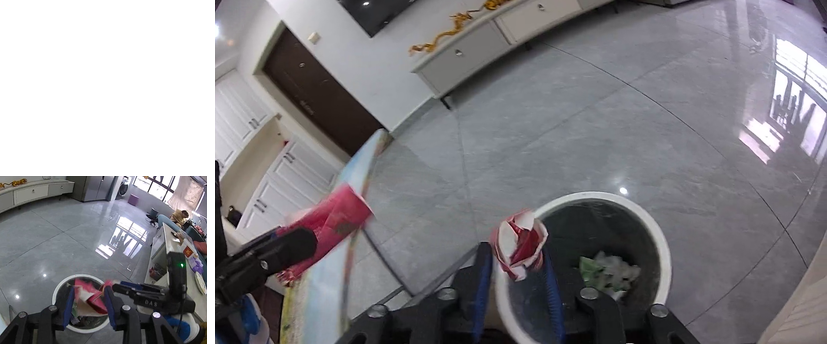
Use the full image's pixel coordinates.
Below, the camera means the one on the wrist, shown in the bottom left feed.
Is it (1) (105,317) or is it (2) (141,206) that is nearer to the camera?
(1) (105,317)

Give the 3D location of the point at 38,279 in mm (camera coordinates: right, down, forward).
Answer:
(-444, 133, 608)

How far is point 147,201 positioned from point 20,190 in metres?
3.742

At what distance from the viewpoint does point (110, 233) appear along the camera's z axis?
4.279 feet

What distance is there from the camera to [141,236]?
1.628 m

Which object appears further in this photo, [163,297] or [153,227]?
[153,227]

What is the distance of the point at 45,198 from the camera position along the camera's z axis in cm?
154.2

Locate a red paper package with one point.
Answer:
(91, 299)

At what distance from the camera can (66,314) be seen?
0.074 meters

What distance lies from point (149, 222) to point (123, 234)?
1540mm

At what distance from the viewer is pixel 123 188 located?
269.7 centimetres

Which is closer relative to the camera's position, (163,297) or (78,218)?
(163,297)

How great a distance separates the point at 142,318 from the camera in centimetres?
7.0

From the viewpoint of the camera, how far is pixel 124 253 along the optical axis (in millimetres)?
1135

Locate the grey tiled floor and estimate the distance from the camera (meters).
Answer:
(57, 235), 0.958 meters

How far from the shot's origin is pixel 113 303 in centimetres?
8.8

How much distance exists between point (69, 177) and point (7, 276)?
2090 millimetres

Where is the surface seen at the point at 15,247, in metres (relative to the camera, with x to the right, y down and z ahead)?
(-0.784, -0.125, 0.683)

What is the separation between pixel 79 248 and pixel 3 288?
0.746 m
